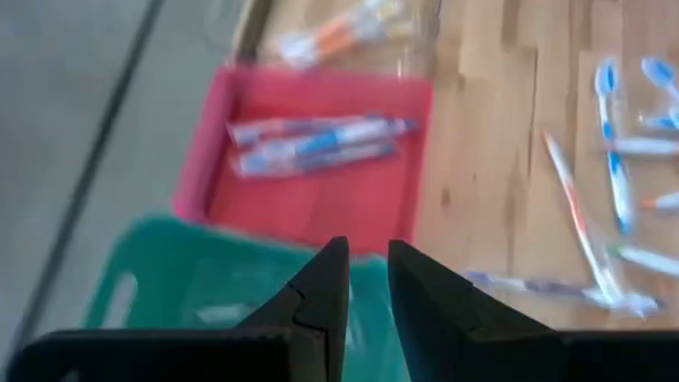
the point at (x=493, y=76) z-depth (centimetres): 43.7
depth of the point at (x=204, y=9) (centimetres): 168.3
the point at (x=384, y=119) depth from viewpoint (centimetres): 42.9
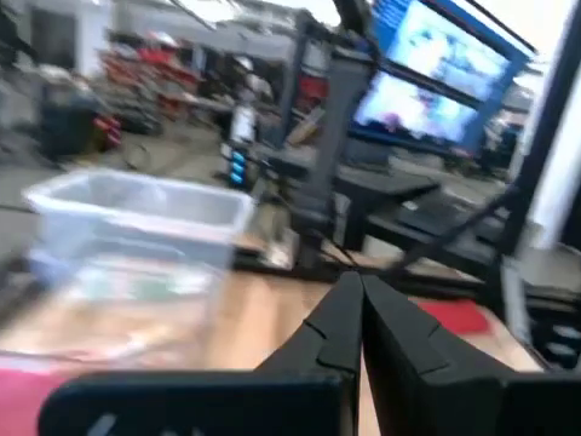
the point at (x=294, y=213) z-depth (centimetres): 68.5
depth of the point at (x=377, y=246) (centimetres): 100.3
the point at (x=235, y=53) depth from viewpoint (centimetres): 512.9
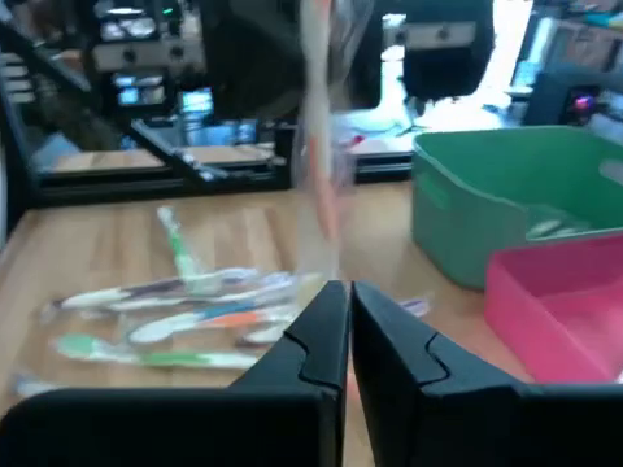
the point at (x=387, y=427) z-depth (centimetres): 7.7
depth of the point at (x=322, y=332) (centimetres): 7.6
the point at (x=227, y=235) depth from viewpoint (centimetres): 51.7
